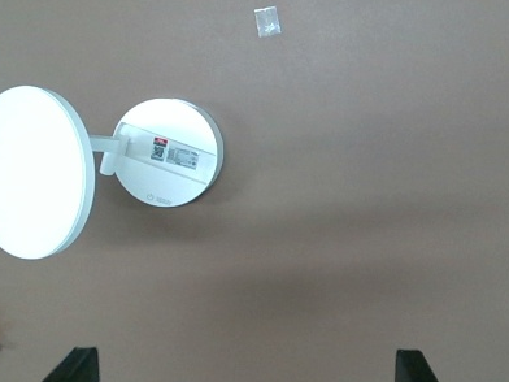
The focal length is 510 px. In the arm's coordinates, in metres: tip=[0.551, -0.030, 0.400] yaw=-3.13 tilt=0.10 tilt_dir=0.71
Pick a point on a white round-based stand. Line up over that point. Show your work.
White round-based stand: pixel (33, 159)
Spot straight below the gripper: (298, 172)
Gap right in the picture ≈ -0.165 m
Gap up in the picture ≈ 0.047 m
Picture right, in the arm's axes = (cos(yaw), sin(yaw)) = (cos(-3.13), sin(-3.13)) = (-1.000, -0.012)
Picture up, in the arm's axes = (-sin(yaw), cos(yaw)) = (0.012, -1.000)
Move = gap right × picture right + gap up × picture up = -0.165 × (-1.000, -0.012) + 0.047 × (0.012, -1.000) = (0.166, -0.045) m
New position = tip + move = (0.551, -0.030) + (0.166, -0.045) = (0.717, -0.075) m
Length of the move = √(0.166² + (-0.045)²) = 0.172 m
Lined up already (within 0.02 m)? 0.172 ≥ 0.02, so no
